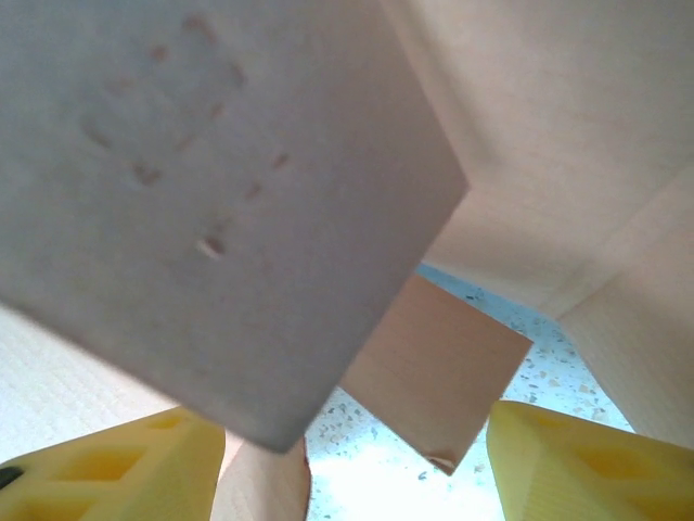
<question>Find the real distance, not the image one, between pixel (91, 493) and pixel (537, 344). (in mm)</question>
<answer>134 mm</answer>
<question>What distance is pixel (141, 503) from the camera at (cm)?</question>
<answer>6.1 cm</answer>
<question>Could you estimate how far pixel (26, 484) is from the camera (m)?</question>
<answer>0.061 m</answer>
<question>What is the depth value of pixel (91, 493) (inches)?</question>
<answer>2.3 in</answer>
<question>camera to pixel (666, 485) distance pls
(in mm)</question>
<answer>59 mm</answer>
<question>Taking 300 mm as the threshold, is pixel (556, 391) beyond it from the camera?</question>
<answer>No</answer>
